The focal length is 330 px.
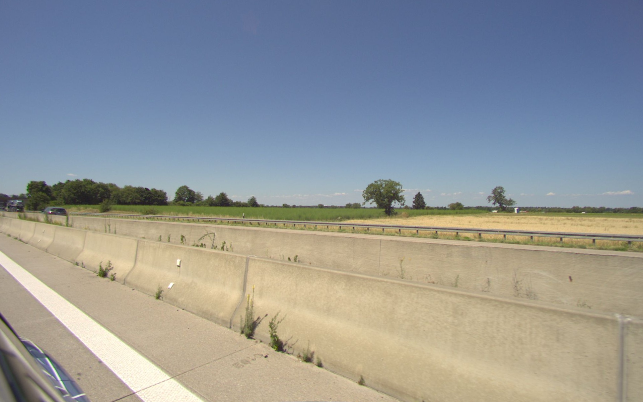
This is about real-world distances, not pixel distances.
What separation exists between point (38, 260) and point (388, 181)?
65.5 meters

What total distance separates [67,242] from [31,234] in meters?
5.52

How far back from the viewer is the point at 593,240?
19.0 metres

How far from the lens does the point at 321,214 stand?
55.9m

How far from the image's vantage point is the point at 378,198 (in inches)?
2729

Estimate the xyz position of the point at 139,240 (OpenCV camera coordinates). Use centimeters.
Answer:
(-617, 137, 1167)

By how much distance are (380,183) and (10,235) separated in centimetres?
6246

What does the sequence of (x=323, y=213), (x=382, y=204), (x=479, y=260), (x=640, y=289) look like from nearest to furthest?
(x=640, y=289) < (x=479, y=260) < (x=323, y=213) < (x=382, y=204)

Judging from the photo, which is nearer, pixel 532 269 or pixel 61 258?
pixel 532 269

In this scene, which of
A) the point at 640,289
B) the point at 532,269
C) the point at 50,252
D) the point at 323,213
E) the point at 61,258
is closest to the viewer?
the point at 640,289

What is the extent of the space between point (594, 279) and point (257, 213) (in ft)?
176

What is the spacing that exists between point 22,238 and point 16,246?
1.96m

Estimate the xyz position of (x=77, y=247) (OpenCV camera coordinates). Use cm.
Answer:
(-660, 126, 921)

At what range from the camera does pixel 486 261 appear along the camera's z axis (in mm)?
4388

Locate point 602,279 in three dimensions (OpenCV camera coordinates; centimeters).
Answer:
(307, 83, 358)

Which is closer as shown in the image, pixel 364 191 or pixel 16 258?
pixel 16 258

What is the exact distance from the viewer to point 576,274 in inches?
149

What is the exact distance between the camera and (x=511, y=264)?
4.23m

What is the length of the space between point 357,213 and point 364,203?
11.2m

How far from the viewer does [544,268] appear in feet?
13.0

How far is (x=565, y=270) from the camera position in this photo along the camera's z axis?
383cm

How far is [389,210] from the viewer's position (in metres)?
70.8

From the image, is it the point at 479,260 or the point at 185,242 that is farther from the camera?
the point at 185,242
